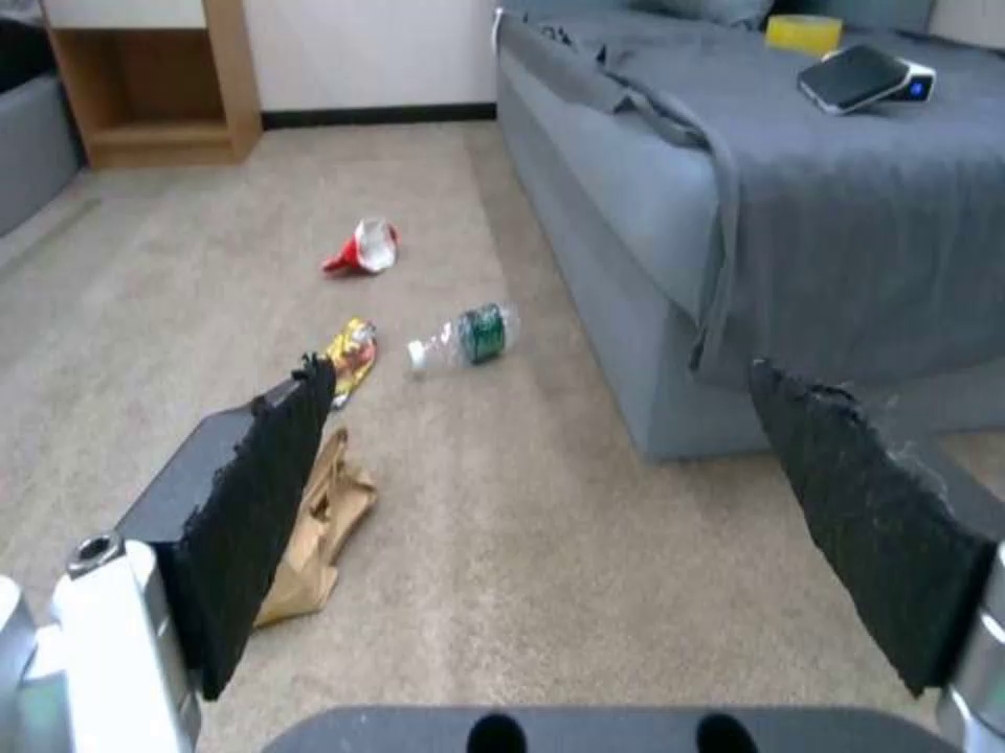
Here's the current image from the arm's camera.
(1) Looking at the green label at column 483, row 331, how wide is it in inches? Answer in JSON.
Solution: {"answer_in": 2.7}
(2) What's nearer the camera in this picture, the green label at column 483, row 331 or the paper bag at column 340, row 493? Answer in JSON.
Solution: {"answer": "paper bag"}
